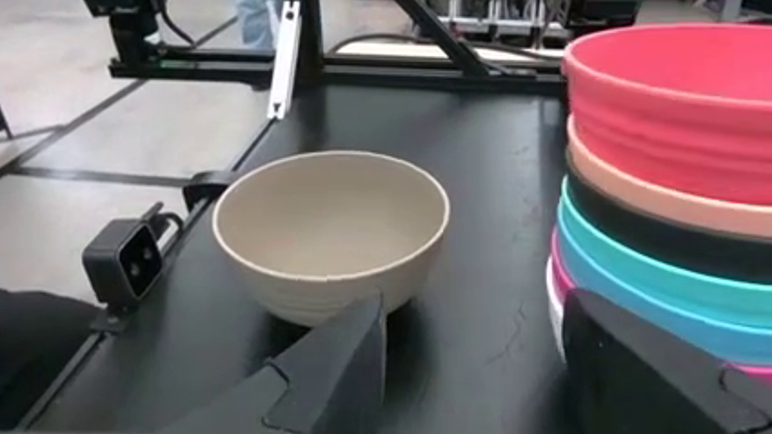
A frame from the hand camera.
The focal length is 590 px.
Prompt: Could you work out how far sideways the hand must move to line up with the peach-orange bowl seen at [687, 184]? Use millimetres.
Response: Right: 88 millimetres.

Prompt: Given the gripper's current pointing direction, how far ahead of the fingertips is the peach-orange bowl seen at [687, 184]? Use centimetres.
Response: 10.8 centimetres.

